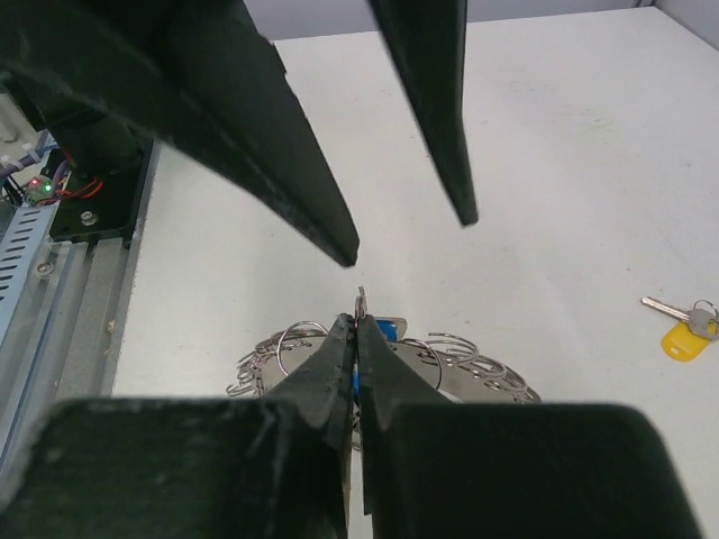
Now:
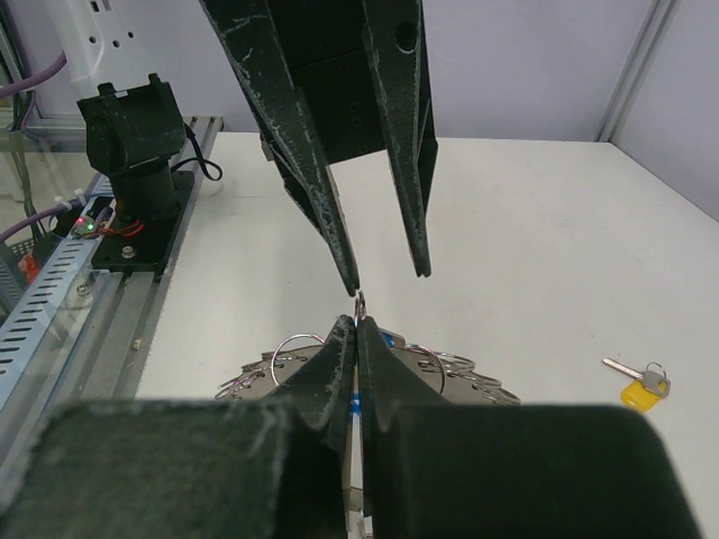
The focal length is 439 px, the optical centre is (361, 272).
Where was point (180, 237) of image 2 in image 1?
[147, 191]
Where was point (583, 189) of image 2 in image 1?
[619, 75]
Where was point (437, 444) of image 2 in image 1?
on the gripper
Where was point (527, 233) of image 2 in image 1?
[550, 142]
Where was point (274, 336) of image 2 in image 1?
[259, 305]
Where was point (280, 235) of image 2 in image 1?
hidden
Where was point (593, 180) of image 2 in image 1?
[632, 62]
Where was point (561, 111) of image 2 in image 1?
out of view
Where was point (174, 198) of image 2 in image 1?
[133, 144]
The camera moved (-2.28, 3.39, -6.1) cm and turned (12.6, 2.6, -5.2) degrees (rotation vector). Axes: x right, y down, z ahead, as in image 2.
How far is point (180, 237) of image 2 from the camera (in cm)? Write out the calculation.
Match in image 1: (147, 191)
Lens distortion: small
Without the rotation = (147, 191) rotated by (-12.6, -2.6, 5.2) degrees = (131, 268)
Disparity in x = 131 - 180 = -49 px
Pixels from centre = 131 - 361 = -230 px
Depth = (focal length * move right - pixels from centre * move ahead) / disparity = (439 * (-2.28) - (-230) * (-6.1)) / (-49) = (-1000.92 - 1403) / (-49) = -2403.92 / (-49) = 49.1 cm
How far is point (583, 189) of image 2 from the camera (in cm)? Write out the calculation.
Match in image 1: (619, 75)
Lens distortion: small
Without the rotation = (619, 75) rotated by (-12.6, -2.6, 5.2) degrees = (589, 206)
Disparity in y = 206 - 189 = 17 px
Pixels from centre = 206 - 272 = -66 px
Depth = (focal length * move down - pixels from centre * move ahead) / disparity = (439 * 3.39 - (-66) * (-6.1)) / 17 = (1488.21 - 402.6) / 17 = 1085.61 / 17 = 63.9 cm
